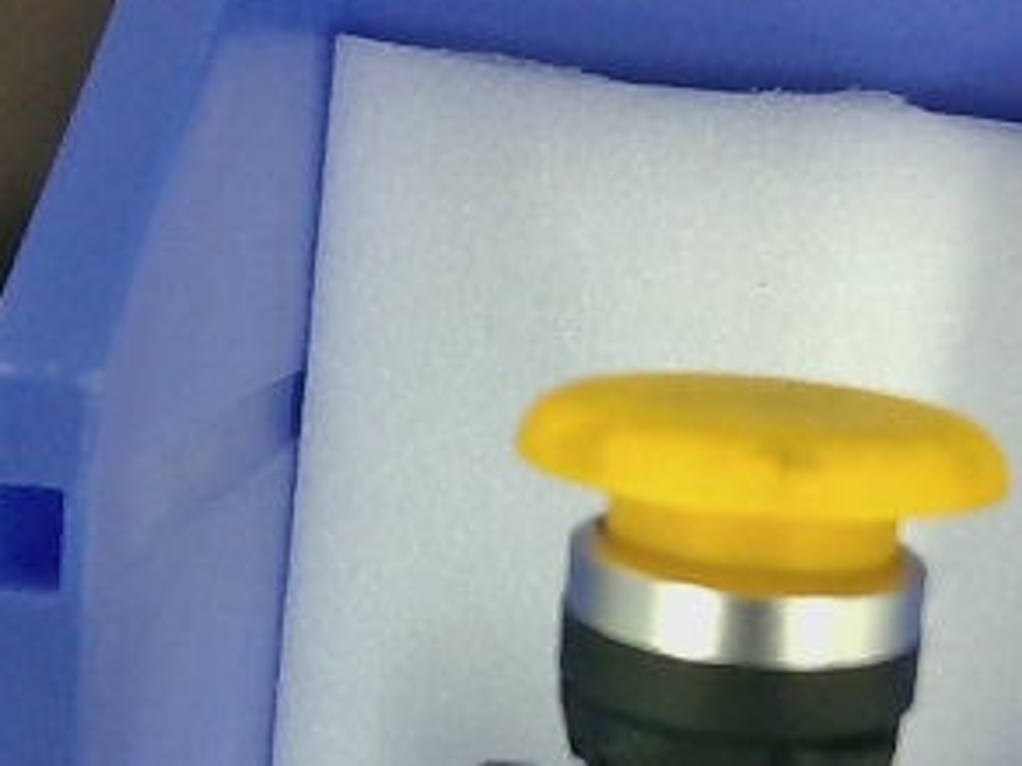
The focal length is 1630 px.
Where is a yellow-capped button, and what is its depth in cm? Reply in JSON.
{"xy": [743, 480], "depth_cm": 13.4}
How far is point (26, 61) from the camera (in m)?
0.28
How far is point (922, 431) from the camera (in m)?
0.14
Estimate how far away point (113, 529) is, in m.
0.16
